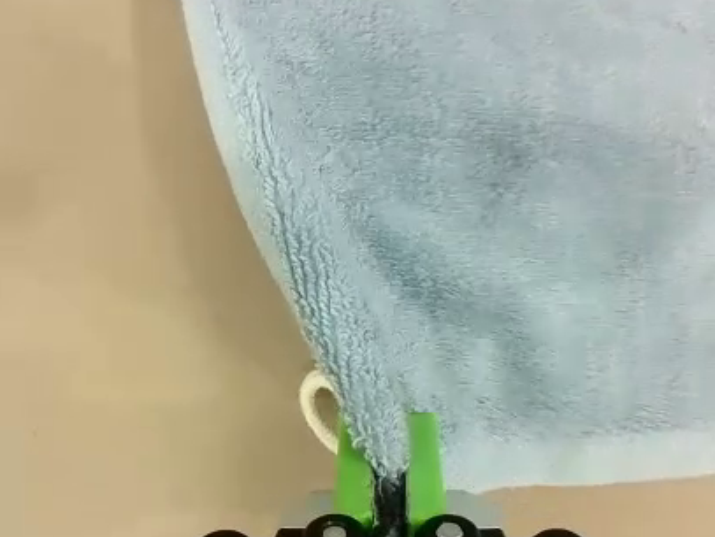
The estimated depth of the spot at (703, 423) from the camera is 176 millimetres.
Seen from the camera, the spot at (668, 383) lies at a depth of 171 millimetres.
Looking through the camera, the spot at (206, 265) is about 167 millimetres away.
